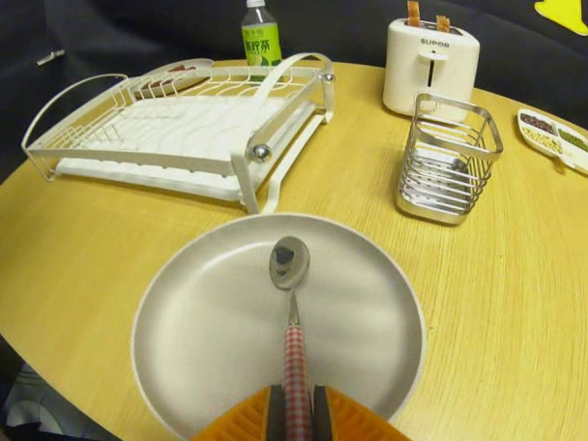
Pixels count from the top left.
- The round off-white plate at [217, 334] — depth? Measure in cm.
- 19.6 cm
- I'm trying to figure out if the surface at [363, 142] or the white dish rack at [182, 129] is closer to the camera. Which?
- The surface at [363, 142]
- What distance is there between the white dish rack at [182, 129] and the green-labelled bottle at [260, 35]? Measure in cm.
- 21.6 cm
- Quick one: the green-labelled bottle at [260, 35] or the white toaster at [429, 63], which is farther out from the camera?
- The green-labelled bottle
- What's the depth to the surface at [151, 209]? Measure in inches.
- 12.1 in
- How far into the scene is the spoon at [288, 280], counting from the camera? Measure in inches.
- 8.4 in
